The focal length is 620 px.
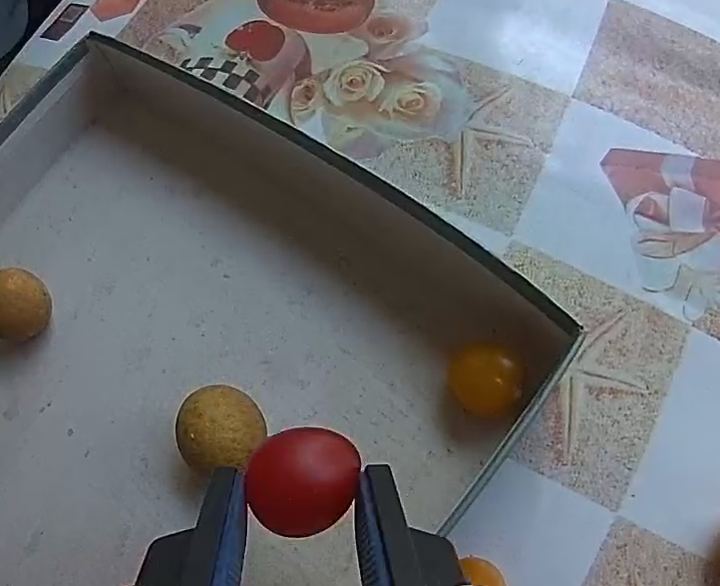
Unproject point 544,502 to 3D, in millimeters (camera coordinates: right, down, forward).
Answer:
(54, 59, 164)

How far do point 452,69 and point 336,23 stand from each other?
54mm

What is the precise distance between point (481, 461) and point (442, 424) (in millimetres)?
16

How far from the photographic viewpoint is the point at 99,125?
232mm

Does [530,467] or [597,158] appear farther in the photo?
[597,158]

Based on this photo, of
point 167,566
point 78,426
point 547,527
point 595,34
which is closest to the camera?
point 167,566

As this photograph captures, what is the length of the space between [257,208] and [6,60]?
0.60m

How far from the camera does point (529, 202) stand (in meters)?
0.20

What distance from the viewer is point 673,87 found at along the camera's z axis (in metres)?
0.21

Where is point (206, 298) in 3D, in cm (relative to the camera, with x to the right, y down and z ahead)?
(-5.0, 0.2, 19.6)

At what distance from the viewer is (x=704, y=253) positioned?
0.598ft

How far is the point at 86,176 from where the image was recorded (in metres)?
0.22

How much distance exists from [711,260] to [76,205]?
0.23 m

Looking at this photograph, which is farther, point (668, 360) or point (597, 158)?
point (597, 158)

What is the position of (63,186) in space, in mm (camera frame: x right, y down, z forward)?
(-118, -45, 224)

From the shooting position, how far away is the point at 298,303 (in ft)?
0.63

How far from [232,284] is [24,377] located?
0.277 feet

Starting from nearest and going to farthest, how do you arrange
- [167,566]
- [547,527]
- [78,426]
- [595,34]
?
[167,566] < [547,527] < [78,426] < [595,34]

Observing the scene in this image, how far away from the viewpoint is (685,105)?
7.99 inches

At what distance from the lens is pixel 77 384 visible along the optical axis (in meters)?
0.19

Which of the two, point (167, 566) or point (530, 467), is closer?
point (167, 566)

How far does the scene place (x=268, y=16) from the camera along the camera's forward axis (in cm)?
24.3

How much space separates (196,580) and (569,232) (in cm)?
15.8
